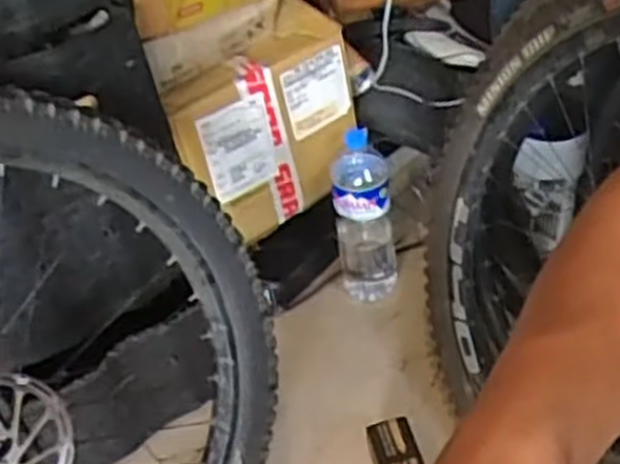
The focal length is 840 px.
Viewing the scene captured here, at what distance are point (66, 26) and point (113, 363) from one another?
0.438 meters

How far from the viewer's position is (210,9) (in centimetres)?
115.4

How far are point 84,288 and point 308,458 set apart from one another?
0.379m

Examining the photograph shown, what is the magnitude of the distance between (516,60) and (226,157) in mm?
409

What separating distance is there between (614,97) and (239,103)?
1.617 ft

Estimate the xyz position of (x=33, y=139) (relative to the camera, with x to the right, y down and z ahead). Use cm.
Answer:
(-26.3, -8.9, 82.4)

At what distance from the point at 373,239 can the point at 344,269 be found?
0.345 feet

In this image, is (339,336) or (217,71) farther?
(339,336)

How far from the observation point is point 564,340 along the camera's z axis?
0.979 ft

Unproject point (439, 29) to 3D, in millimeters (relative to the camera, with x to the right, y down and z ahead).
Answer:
(205, -319, 1318)

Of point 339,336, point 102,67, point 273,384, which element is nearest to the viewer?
point 102,67

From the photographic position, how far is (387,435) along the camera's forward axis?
1.095 m

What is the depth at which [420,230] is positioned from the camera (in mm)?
1449

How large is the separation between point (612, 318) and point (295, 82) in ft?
2.904

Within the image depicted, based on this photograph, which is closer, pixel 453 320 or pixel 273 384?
pixel 273 384

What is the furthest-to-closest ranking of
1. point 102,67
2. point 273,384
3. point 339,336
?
1. point 339,336
2. point 273,384
3. point 102,67

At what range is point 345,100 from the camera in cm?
124.6

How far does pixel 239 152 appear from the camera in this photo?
1.173 meters

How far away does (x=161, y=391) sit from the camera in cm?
117.9

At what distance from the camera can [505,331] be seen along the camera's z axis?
1195 millimetres

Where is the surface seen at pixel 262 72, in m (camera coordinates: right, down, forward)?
(-0.062, -0.213, 1.128)

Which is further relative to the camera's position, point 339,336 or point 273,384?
point 339,336

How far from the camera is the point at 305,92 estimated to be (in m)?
1.182
